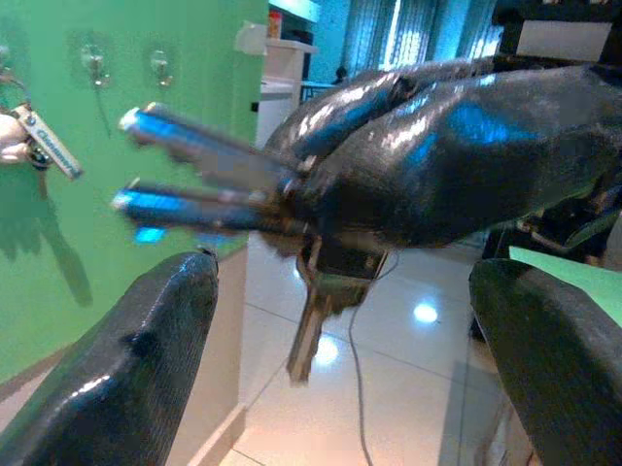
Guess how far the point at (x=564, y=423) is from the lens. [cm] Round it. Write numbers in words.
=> Seven centimetres.
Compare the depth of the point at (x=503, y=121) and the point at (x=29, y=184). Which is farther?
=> The point at (x=29, y=184).
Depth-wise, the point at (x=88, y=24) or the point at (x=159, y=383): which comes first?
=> The point at (x=159, y=383).
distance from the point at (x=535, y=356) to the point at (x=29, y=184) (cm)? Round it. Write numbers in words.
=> Thirty-eight centimetres.
